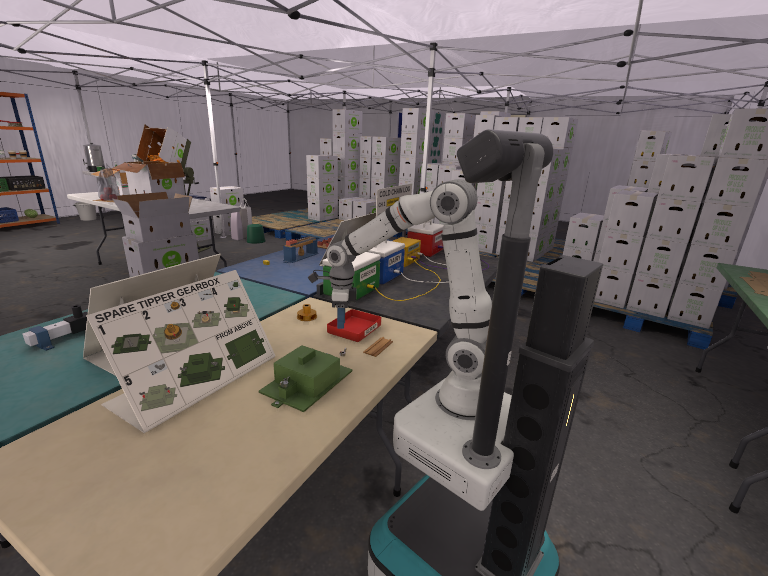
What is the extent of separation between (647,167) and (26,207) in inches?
341.00

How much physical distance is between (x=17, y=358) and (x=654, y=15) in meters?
3.926

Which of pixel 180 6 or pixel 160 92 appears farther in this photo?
pixel 160 92

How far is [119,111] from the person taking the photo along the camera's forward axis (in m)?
6.932

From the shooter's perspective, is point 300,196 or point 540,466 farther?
point 300,196

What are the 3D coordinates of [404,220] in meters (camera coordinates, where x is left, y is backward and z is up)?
(-0.052, -1.001, 0.171)

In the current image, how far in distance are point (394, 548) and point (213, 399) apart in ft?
2.312

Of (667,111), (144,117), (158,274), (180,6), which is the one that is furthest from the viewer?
(144,117)

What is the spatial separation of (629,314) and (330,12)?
359.0 centimetres

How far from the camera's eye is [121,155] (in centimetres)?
710.4

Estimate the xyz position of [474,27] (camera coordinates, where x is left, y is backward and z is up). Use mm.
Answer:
(-739, -3220, 2128)

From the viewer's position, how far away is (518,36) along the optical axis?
13.253 feet

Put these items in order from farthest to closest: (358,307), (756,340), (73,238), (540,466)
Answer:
(73,238) → (756,340) → (358,307) → (540,466)

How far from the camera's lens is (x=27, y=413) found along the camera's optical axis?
3.198 ft

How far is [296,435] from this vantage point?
93.9 centimetres

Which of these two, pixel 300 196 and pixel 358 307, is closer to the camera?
pixel 358 307

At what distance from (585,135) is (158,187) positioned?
7.151 meters

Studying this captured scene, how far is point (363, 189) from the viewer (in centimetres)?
661.3

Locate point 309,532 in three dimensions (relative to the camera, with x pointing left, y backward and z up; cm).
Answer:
(28.3, -149.8, -92.9)

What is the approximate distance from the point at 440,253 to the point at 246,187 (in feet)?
27.631

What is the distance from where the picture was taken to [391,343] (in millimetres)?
1378

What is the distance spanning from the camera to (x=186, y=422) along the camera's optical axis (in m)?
0.967

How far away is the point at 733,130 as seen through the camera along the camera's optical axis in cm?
266.5
